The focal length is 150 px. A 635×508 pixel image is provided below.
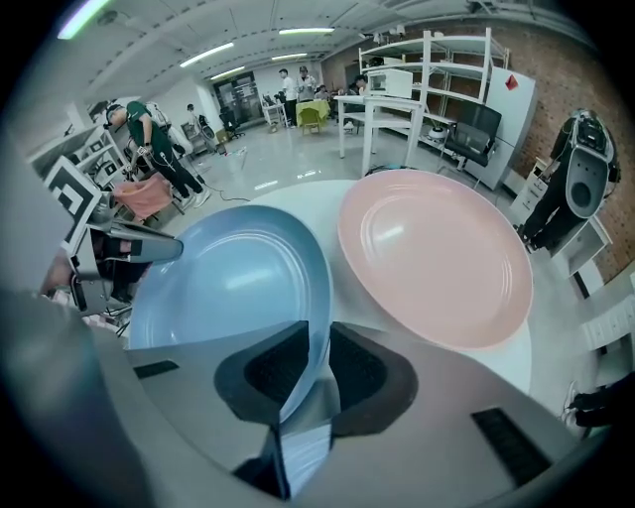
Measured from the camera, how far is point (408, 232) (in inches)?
6.70

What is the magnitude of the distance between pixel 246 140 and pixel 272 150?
1996 millimetres

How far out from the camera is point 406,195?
200 mm

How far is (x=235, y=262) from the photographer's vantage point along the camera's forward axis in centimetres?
15.5

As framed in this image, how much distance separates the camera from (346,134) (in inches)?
100.48

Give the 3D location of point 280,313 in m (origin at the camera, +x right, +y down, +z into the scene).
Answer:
(-0.036, 0.061, 0.134)

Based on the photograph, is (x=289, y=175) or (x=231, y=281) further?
(x=289, y=175)

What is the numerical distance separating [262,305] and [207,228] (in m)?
0.114

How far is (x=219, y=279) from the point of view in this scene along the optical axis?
15.0 cm

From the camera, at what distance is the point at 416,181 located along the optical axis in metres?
0.199

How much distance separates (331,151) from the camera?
2.017 meters

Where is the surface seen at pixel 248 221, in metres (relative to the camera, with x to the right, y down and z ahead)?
(-0.080, -0.031, 0.161)

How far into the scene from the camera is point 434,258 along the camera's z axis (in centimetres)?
14.4

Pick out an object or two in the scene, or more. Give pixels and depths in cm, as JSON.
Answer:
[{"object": "pink plate", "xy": [437, 252], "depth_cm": 14.7}, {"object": "blue plate", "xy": [229, 278], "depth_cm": 15.0}]

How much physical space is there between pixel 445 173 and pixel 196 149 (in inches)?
256.25

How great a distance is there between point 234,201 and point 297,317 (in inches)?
69.69

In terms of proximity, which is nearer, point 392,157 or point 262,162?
point 392,157

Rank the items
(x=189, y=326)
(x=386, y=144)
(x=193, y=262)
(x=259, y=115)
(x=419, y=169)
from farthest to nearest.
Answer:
1. (x=259, y=115)
2. (x=386, y=144)
3. (x=419, y=169)
4. (x=193, y=262)
5. (x=189, y=326)
